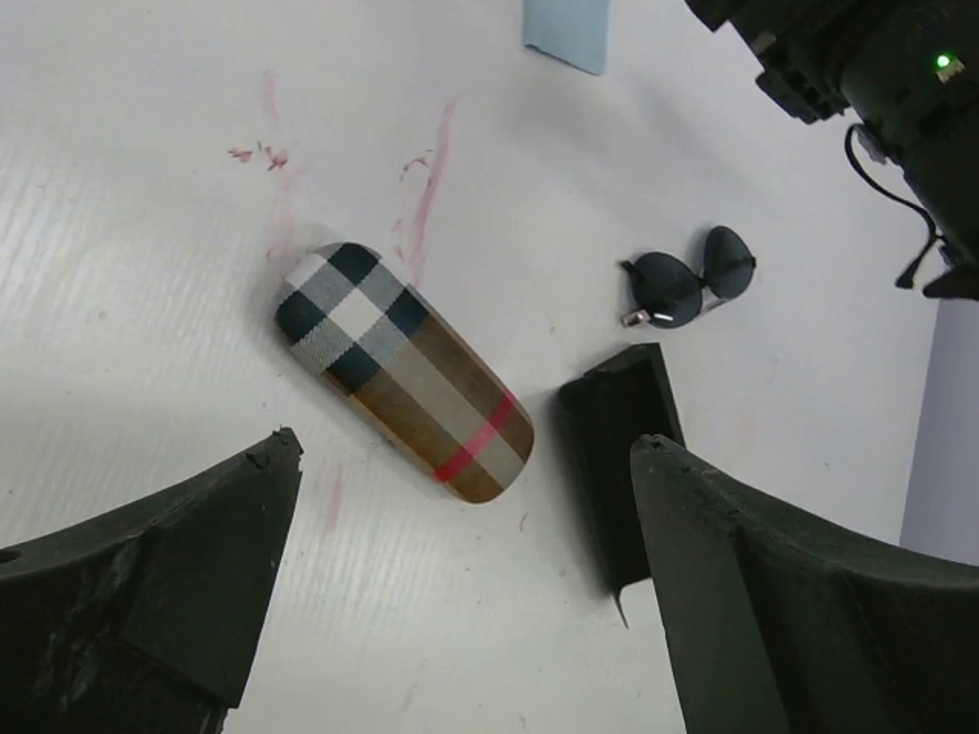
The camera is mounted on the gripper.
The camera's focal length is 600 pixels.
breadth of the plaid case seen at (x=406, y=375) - 6.0 cm.
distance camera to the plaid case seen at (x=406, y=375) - 27.9 cm.
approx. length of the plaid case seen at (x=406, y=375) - 15.4 cm.
